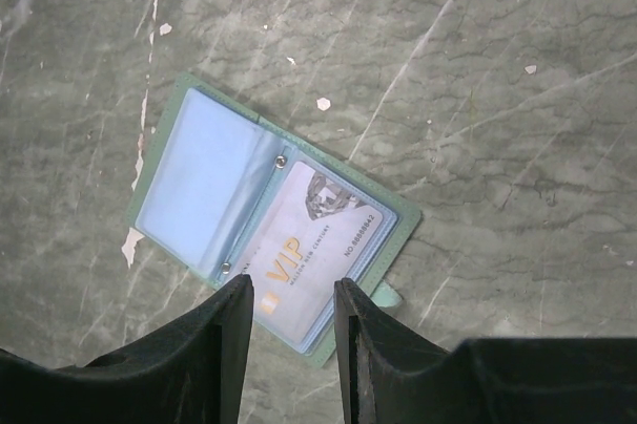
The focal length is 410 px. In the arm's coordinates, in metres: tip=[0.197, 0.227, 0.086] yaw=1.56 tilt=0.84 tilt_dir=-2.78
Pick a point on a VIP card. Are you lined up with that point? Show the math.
VIP card: at (321, 248)
Where the gripper would land, going straight down: (352, 254)
Gap right in the picture ≈ -0.017 m
Gap up in the picture ≈ 0.002 m
Picture right, in the arm's axes = (cos(yaw), sin(yaw)) = (cos(1.56), sin(1.56)) = (0.011, 1.000)
Picture up, in the arm's axes = (-sin(yaw), cos(yaw)) = (-1.000, 0.011)
Move = gap right * picture right + gap up * picture up = -0.017 * (0.011, 1.000) + 0.002 * (-1.000, 0.011) = (-0.002, -0.017) m
New position = tip + move = (0.197, 0.227) + (-0.002, -0.017) = (0.195, 0.210) m
Distance to move = sqrt((-0.002)^2 + (-0.017)^2) = 0.017 m
Lined up (within 0.02 m)? 0.017 < 0.02, so yes
